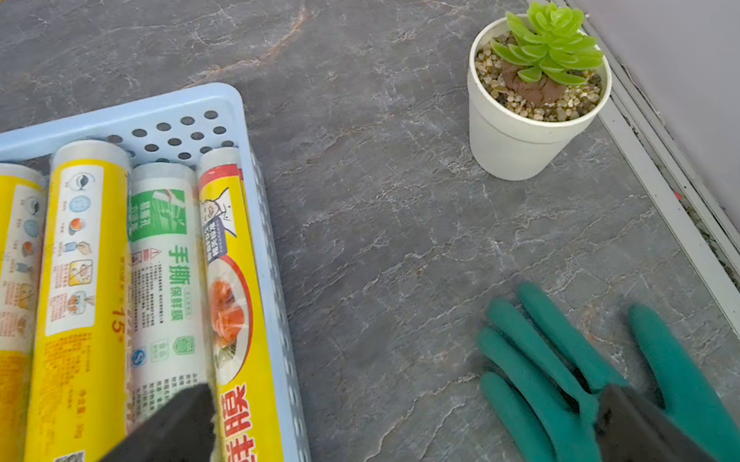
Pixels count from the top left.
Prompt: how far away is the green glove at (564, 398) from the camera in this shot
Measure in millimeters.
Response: 259 millimeters

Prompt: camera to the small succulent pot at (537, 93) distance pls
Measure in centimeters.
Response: 25.9 centimeters

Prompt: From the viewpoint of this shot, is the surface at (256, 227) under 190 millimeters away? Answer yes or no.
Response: no

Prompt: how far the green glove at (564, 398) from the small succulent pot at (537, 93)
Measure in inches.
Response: 7.0 inches

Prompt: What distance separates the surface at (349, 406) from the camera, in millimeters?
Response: 274 millimeters

